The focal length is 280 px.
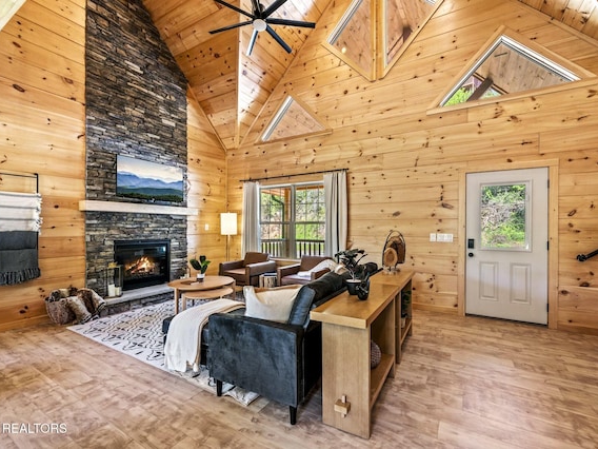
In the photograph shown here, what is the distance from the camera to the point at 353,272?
7.01 ft

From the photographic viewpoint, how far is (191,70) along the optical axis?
18.3 feet

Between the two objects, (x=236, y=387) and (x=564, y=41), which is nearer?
(x=236, y=387)

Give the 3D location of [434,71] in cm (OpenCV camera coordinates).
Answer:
(209, -235, 416)

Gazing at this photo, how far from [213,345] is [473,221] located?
3.72 meters

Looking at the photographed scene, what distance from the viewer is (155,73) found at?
17.2 ft

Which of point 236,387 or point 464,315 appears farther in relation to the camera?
point 464,315

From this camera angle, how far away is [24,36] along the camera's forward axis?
374 cm

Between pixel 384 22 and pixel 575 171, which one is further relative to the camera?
pixel 384 22

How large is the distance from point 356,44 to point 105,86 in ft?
14.0

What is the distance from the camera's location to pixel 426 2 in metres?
4.31

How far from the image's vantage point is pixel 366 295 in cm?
200

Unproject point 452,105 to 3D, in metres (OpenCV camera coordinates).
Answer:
(2.28, -1.75, 3.99)

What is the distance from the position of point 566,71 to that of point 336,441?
488 centimetres

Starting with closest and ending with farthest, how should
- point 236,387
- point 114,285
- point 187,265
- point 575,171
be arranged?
point 236,387 < point 575,171 < point 114,285 < point 187,265

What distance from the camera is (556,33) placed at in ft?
11.2

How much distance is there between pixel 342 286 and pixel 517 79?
3.87 meters

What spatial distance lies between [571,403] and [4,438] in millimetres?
3796

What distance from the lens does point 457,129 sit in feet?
13.0

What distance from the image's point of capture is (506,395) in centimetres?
205

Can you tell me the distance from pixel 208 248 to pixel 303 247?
218cm

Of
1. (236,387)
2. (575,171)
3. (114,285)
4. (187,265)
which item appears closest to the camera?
(236,387)

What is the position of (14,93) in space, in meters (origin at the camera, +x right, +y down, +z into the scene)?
(-3.66, -1.69, 3.68)
